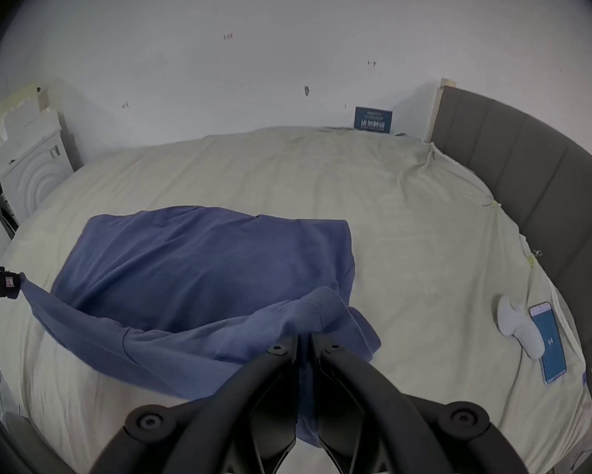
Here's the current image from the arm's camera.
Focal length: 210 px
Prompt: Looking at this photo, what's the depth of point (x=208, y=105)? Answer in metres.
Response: 0.829 m

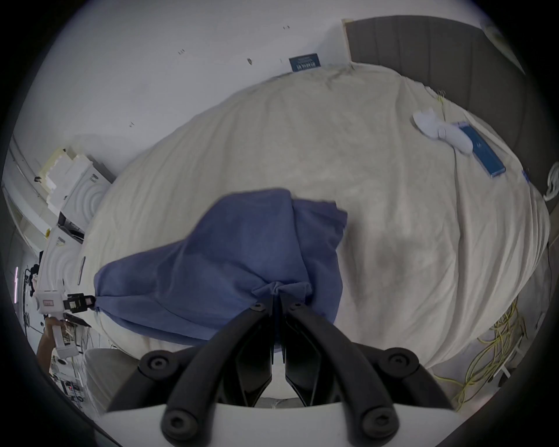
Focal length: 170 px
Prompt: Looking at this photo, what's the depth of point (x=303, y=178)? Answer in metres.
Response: 0.229 m

